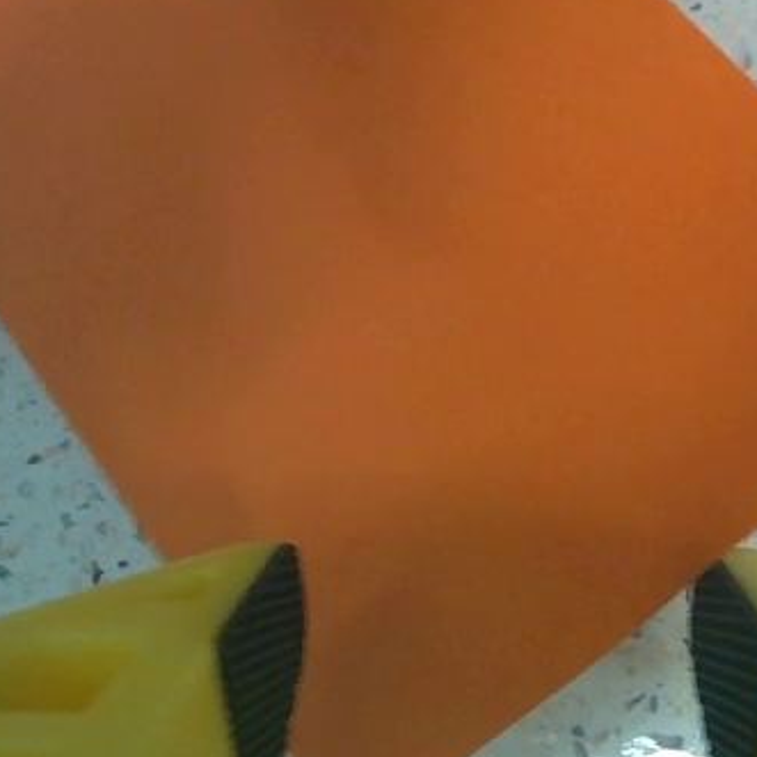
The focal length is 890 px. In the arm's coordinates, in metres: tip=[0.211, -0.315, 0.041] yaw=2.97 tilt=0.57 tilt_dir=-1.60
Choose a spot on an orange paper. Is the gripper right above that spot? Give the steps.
Orange paper: pixel (410, 261)
Spot straight below the gripper: (506, 561)
Gap right in the image ≈ -0.012 m
Gap up in the image ≈ 0.035 m
Image right, in the arm's axes = (cos(yaw), sin(yaw)) = (cos(2.97), sin(2.97)) = (-0.985, 0.171)
Image up, in the arm's axes = (-sin(yaw), cos(yaw)) = (-0.171, -0.985)
Move = gap right · image right + gap up · image up = -0.012 · (-0.985, 0.171) + 0.035 · (-0.171, -0.985) = (0.006, -0.037) m
Target = tip + move = (0.211, -0.315) + (0.006, -0.037) = (0.217, -0.352) m
Length of the move = √(0.006² + (-0.037)²) = 0.037 m
Lined up (within 0.02 m)? 0.037 ≥ 0.02, so no
